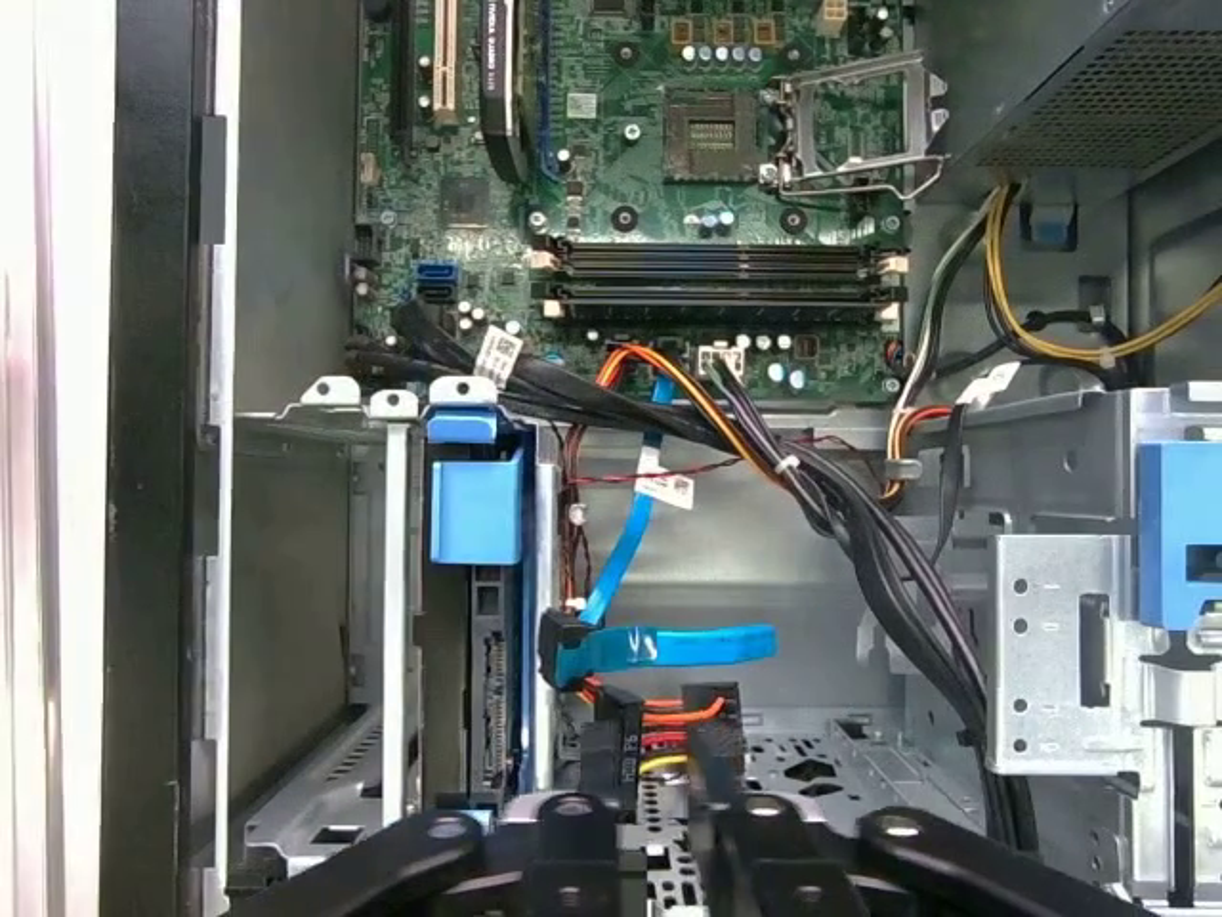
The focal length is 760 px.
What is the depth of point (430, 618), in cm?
19.7
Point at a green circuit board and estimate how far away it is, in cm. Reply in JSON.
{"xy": [617, 85], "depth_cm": 33.7}
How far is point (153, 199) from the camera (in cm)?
17.8
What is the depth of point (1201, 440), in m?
0.19
